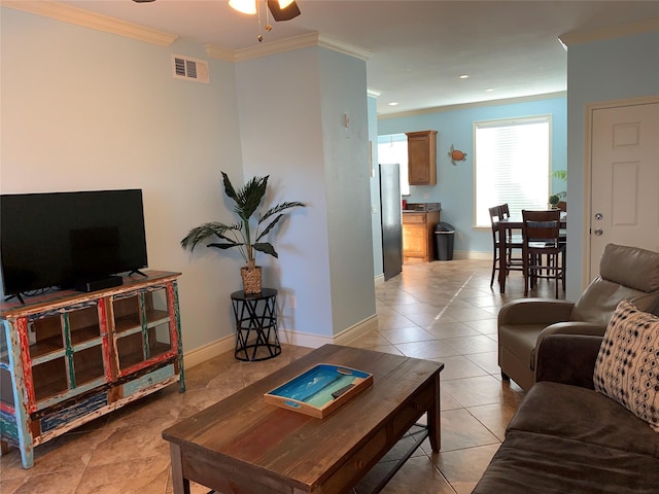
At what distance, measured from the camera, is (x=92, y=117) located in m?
3.20

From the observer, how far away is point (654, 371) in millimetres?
1863

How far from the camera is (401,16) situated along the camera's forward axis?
138 inches

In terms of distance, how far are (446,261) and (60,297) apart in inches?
255

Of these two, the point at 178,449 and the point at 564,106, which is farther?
the point at 564,106

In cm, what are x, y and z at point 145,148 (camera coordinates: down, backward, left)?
(-70, -353, 130)

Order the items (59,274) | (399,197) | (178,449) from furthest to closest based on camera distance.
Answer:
(399,197) > (59,274) > (178,449)

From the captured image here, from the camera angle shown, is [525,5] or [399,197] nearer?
[525,5]

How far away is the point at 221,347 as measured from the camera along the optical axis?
4.23 meters

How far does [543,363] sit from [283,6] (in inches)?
77.1

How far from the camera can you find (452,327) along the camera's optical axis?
460 centimetres

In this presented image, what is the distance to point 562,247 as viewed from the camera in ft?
19.0

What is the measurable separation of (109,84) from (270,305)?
2.13 metres

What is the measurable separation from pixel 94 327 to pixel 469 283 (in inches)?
188

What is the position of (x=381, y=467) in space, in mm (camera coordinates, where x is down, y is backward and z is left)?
(1063, -2396, -250)

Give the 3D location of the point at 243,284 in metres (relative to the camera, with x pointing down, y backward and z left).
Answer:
(0.31, -4.15, 0.72)

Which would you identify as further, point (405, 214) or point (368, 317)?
point (405, 214)

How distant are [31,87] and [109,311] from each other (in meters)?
1.37

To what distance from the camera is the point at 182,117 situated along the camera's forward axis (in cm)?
381

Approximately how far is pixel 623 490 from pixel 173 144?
133 inches

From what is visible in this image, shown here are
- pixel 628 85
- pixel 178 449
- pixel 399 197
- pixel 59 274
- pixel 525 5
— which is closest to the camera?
pixel 178 449

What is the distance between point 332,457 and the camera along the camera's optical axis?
5.47 feet

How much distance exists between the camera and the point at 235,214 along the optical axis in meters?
4.31
